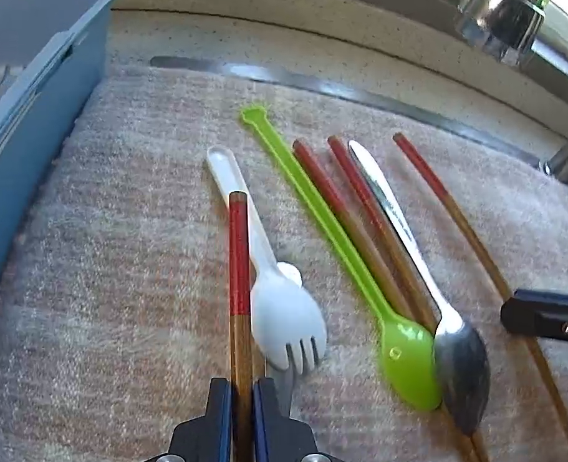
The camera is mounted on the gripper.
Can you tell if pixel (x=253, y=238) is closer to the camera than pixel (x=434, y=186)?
Yes
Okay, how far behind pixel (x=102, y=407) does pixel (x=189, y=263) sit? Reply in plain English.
Around 1.5 in, I think.
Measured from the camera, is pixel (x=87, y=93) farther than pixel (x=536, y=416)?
Yes
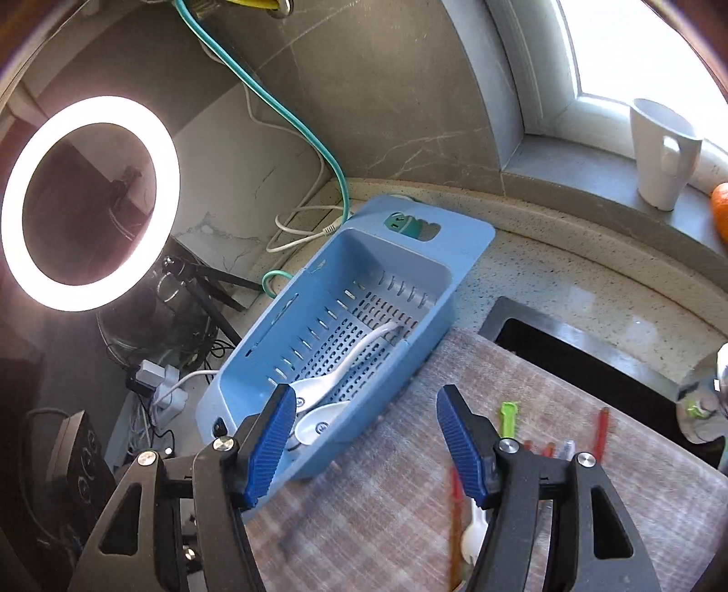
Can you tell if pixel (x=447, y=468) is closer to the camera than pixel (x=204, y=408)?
Yes
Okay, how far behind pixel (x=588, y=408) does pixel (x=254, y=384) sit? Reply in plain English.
Around 7.2 in, I think.
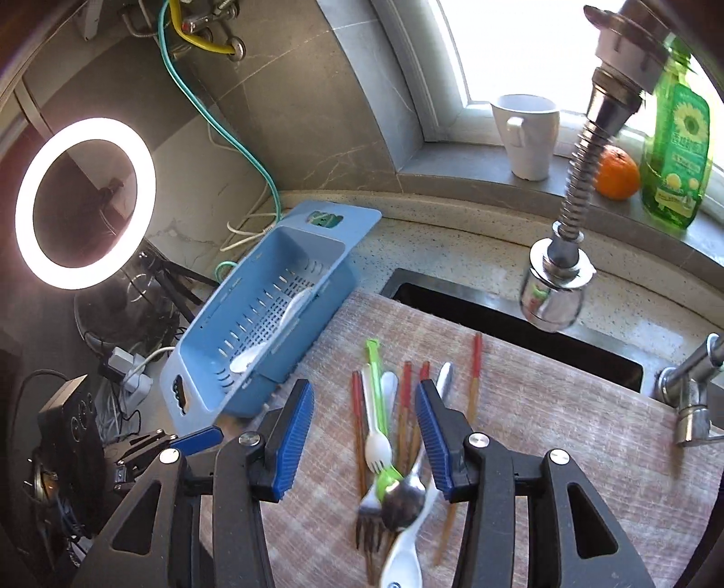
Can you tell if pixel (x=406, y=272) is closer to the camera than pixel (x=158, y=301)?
Yes
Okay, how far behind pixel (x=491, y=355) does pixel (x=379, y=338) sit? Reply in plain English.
Around 2.3 in, I think.
